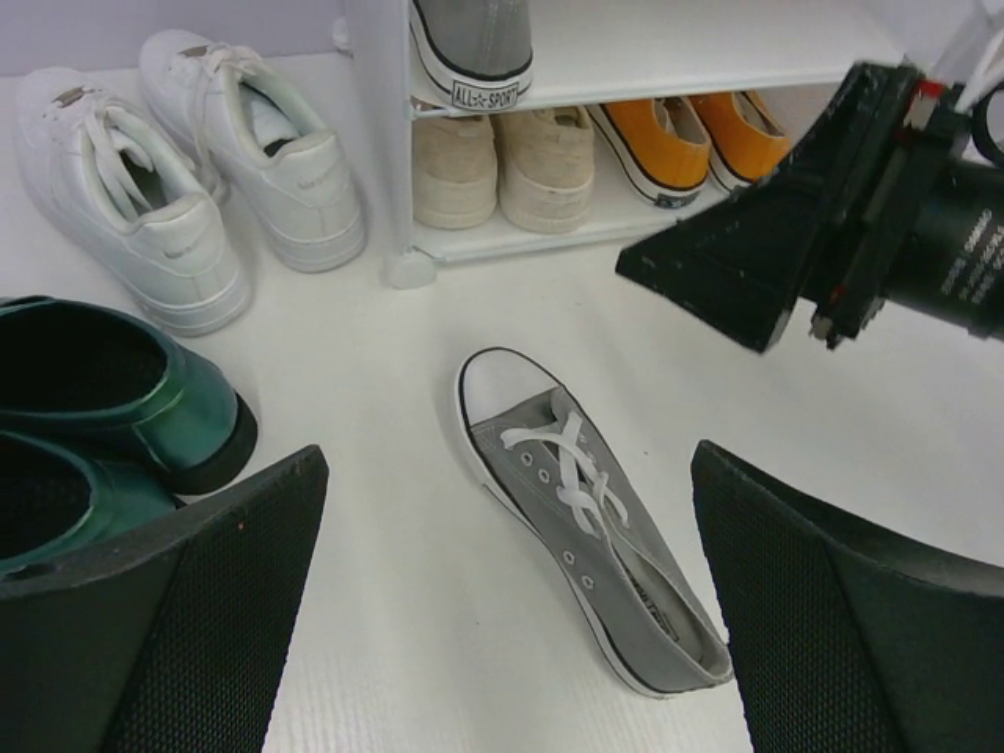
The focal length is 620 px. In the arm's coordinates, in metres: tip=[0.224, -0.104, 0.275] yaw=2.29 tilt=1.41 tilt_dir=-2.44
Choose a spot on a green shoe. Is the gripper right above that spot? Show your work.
Green shoe: at (88, 375)
Spot straight below the gripper: (455, 626)
Gap right in the picture ~ -0.228 m
Gap up in the picture ~ 0.127 m
Picture right, in the arm's axes = (cos(yaw), sin(yaw)) = (cos(2.29), sin(2.29)) = (-0.659, 0.752)
Picture up, in the arm's axes = (-sin(yaw), cos(yaw)) = (-0.752, -0.659)
Move = gap right * picture right + gap up * picture up = -0.228 * (-0.659, 0.752) + 0.127 * (-0.752, -0.659) = (0.055, -0.255) m
Target = tip + move = (0.224, -0.104) + (0.055, -0.255) = (0.279, -0.359) m
Length of the move = sqrt(0.055**2 + (-0.255)**2) = 0.261 m
Lined up (within 0.02 m)? 0.261 >= 0.02, so no
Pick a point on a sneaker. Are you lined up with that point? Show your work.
Sneaker: at (217, 98)
Spot straight below the gripper: (455, 626)
Gap right in the picture ~ -0.189 m
Gap up in the picture ~ 0.333 m
Picture right, in the arm's axes = (cos(yaw), sin(yaw)) = (cos(2.29), sin(2.29)) = (-0.659, 0.752)
Picture up, in the arm's axes = (-sin(yaw), cos(yaw)) = (-0.752, -0.659)
Move = gap right * picture right + gap up * picture up = -0.189 * (-0.659, 0.752) + 0.333 * (-0.752, -0.659) = (-0.126, -0.362) m
Target = tip + move = (0.224, -0.104) + (-0.126, -0.362) = (0.098, -0.466) m
Length of the move = sqrt((-0.126)**2 + (-0.362)**2) = 0.383 m
Lined up (within 0.02 m)? 0.383 >= 0.02, so no
